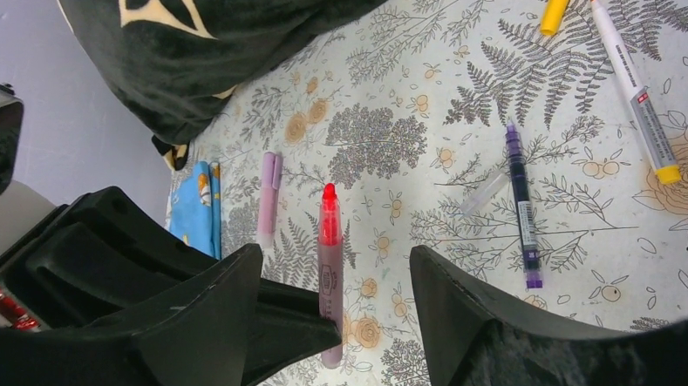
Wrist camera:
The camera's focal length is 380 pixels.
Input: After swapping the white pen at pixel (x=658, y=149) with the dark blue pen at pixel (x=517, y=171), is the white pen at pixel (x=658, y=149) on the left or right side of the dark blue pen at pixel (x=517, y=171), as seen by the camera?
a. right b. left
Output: b.
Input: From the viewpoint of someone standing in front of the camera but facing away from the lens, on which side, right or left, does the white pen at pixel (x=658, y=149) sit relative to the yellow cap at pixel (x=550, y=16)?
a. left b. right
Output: b.
